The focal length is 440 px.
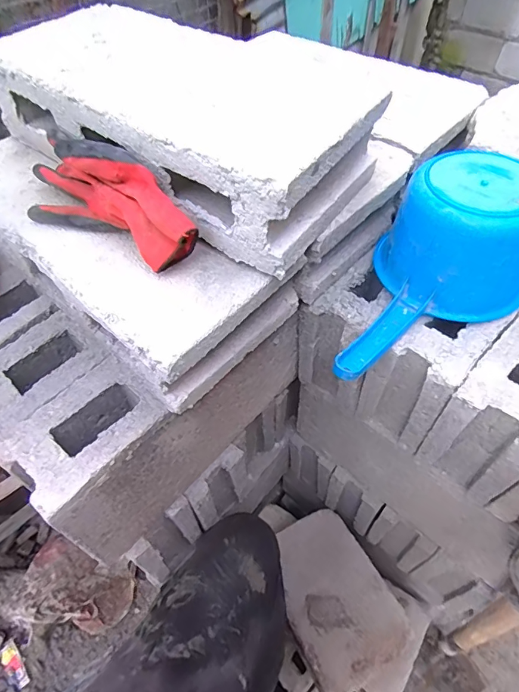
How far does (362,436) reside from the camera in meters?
0.658

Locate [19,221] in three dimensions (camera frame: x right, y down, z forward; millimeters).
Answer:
(-241, -125, 433)

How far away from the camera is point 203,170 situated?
0.348 meters

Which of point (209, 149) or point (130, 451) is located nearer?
point (209, 149)

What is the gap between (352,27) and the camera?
7.051ft

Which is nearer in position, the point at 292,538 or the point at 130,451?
the point at 130,451

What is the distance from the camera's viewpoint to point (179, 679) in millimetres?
509

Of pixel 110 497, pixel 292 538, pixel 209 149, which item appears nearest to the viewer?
pixel 209 149

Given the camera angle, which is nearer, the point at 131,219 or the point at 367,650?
the point at 131,219

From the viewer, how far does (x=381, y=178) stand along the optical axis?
19.06 inches

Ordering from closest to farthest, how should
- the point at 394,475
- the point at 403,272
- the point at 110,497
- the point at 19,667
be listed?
the point at 110,497
the point at 403,272
the point at 394,475
the point at 19,667

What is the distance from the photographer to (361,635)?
0.780 meters

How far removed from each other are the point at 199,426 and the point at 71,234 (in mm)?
244

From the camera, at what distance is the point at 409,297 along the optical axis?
486mm

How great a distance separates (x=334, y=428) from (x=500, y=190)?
41.8 cm

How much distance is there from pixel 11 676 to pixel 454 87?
1589 mm

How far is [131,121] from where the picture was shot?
0.365 metres

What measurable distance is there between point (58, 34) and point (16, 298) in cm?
29.3

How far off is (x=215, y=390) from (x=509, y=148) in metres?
0.430

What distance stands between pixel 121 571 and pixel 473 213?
1357mm

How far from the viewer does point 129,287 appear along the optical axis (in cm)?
38.7

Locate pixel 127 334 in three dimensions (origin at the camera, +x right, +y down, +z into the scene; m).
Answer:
(-0.109, -0.009, 0.360)

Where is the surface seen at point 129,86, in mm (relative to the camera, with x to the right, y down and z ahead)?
(-118, -234, 391)
